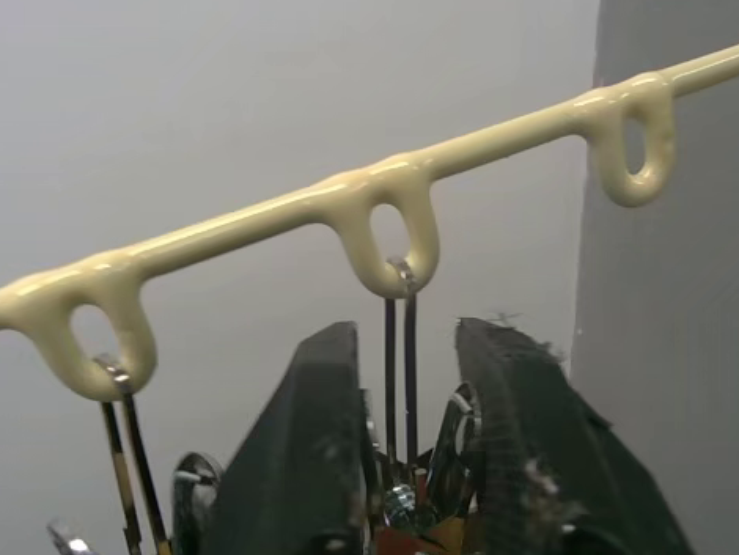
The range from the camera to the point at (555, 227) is nine hundred one millimetres.
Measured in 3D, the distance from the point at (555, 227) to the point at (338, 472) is eight hundred eighty-four millimetres.
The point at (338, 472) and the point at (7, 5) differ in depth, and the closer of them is the point at (338, 472).
